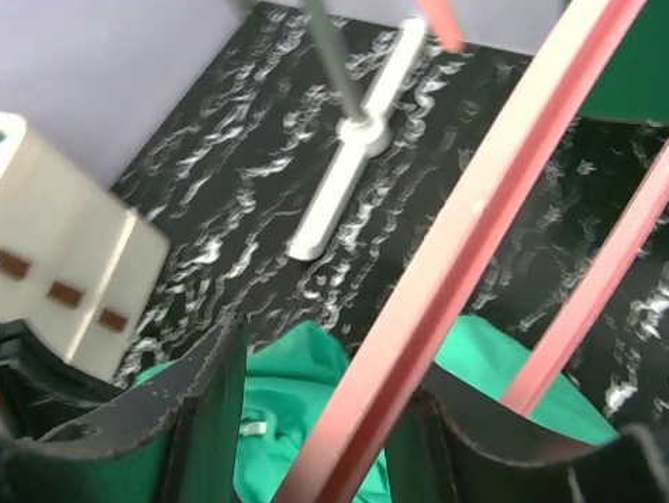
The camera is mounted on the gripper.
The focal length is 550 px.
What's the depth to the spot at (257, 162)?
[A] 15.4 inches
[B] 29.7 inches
[B] 29.7 inches
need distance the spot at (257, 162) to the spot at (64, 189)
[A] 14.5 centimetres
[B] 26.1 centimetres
[B] 26.1 centimetres
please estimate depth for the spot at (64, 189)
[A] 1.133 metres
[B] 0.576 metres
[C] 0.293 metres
[B] 0.576 metres
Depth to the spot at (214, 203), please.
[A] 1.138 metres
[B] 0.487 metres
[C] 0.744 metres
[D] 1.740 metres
[C] 0.744 metres
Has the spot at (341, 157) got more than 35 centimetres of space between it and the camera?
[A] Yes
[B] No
[A] Yes
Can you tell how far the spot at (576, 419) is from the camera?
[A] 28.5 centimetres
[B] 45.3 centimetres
[B] 45.3 centimetres
